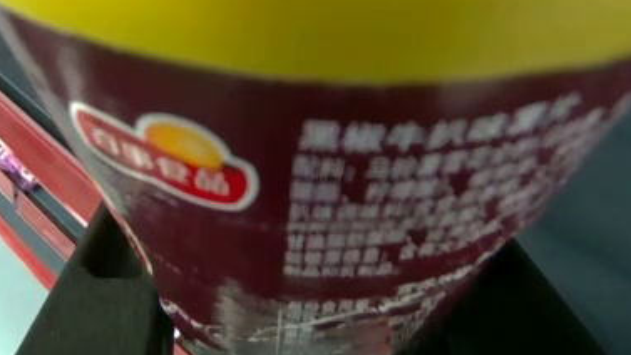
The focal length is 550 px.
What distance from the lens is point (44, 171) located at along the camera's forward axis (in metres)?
0.361

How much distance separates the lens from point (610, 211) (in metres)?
0.332

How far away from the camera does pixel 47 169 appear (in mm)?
358

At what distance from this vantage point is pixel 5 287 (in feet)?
4.014

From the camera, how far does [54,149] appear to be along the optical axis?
13.63 inches
